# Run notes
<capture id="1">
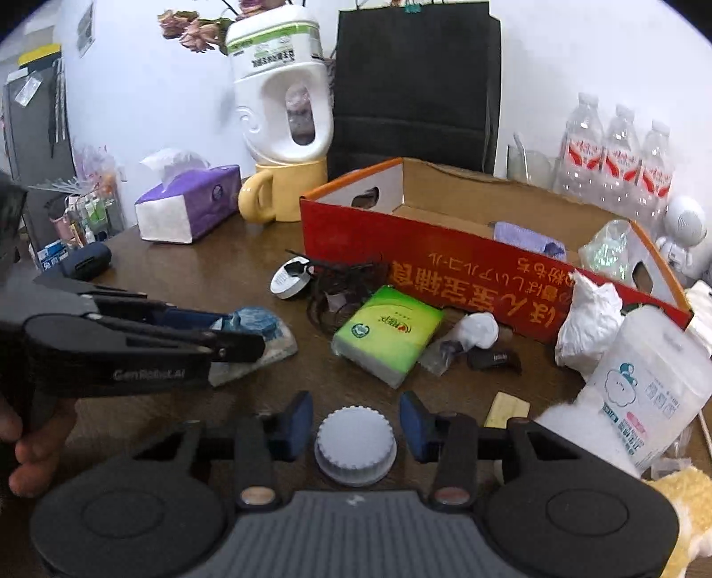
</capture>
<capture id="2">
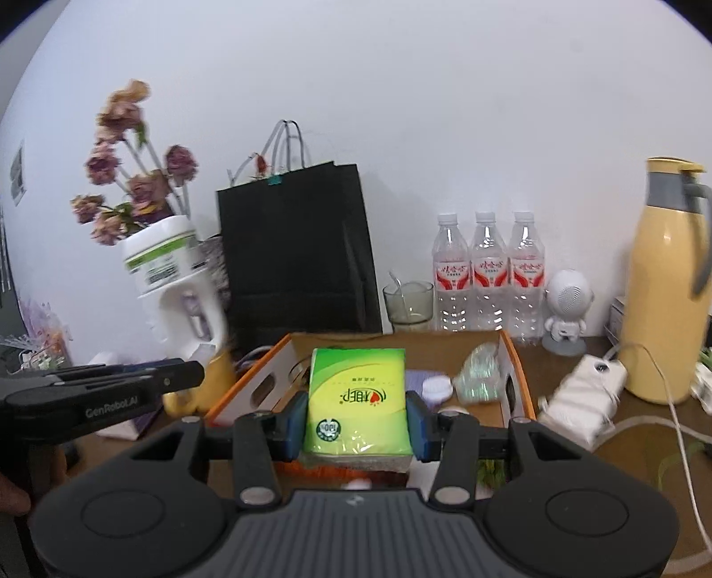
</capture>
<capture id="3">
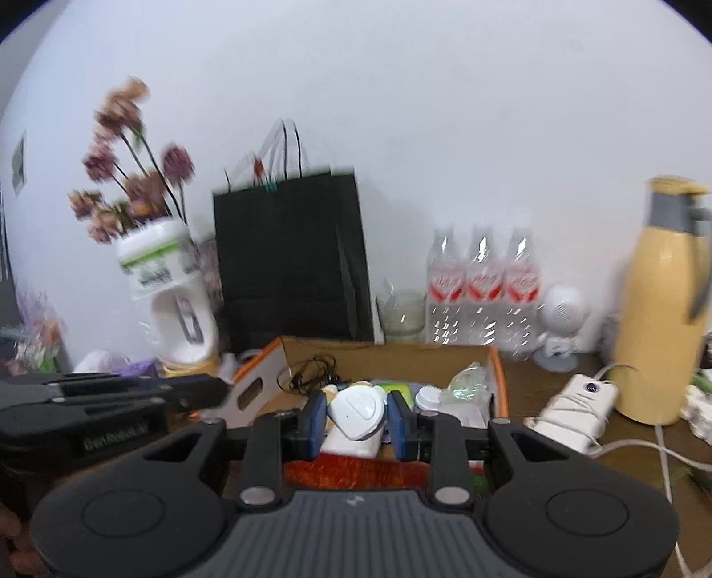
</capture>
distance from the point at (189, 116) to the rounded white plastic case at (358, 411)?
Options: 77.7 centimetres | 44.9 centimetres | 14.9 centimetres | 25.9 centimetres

77.7 centimetres

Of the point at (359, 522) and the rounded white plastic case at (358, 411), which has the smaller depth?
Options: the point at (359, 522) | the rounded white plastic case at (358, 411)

the point at (359, 522)

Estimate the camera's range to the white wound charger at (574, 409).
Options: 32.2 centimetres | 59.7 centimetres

32.2 centimetres

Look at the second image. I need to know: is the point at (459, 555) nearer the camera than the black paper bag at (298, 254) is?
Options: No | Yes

Yes

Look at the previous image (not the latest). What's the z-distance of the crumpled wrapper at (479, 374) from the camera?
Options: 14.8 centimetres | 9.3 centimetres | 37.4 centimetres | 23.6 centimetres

37.4 centimetres

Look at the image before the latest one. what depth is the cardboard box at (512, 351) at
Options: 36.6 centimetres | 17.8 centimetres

36.6 centimetres

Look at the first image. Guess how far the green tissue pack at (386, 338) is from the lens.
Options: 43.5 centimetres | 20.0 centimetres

20.0 centimetres

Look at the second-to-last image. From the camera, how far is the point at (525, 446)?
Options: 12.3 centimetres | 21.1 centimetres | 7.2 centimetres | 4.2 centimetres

7.2 centimetres

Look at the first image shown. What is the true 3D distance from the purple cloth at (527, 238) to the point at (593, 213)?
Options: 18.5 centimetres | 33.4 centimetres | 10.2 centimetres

10.2 centimetres

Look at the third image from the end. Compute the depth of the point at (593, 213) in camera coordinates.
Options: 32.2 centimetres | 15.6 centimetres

32.2 centimetres

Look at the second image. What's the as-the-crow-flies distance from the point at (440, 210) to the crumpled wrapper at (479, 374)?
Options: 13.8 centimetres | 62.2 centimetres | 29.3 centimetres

29.3 centimetres

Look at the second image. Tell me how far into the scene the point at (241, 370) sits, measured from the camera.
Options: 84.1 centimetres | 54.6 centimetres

54.6 centimetres

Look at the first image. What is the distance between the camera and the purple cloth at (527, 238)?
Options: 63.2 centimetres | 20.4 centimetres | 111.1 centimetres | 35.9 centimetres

35.9 centimetres

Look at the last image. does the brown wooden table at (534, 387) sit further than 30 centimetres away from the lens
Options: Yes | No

Yes

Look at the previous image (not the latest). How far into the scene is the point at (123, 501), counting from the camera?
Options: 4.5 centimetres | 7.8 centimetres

4.5 centimetres

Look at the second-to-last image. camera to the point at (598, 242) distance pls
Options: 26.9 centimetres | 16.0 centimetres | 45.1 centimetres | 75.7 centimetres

45.1 centimetres

